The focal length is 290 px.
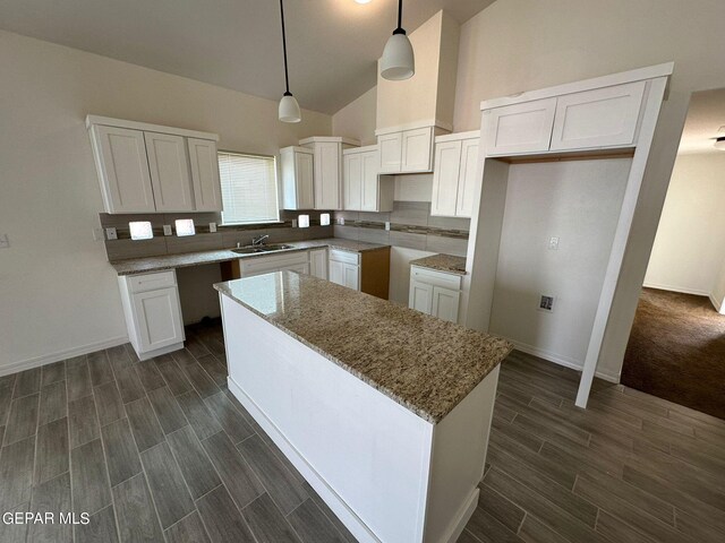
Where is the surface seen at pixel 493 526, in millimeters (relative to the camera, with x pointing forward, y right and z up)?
(1450, 646, -1261)

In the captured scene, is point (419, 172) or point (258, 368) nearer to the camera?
point (258, 368)

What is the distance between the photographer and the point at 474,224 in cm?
264

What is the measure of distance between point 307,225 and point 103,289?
2.53 m

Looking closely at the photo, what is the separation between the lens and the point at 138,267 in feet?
8.87

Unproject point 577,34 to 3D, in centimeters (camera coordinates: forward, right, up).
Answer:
(239, 174, 193)

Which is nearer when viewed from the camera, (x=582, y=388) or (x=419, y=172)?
(x=582, y=388)

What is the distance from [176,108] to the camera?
3143 mm

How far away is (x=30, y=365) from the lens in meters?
2.70

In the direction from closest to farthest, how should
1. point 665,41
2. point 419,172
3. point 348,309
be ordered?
point 348,309 → point 665,41 → point 419,172

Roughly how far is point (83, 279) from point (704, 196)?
27.3ft

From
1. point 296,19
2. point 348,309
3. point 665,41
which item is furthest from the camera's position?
point 296,19

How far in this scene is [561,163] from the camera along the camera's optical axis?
102 inches

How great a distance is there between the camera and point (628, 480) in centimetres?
169

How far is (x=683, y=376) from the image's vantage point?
267 cm

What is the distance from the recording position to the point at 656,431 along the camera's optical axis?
204 centimetres

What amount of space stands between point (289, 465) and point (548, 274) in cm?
271

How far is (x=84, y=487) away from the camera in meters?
1.62

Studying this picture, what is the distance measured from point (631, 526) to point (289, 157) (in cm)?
438

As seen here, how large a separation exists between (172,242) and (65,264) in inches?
35.2

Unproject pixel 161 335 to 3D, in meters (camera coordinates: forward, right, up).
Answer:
(2.87, -1.97, -0.63)

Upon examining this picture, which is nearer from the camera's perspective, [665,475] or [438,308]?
[665,475]

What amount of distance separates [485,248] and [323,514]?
243cm
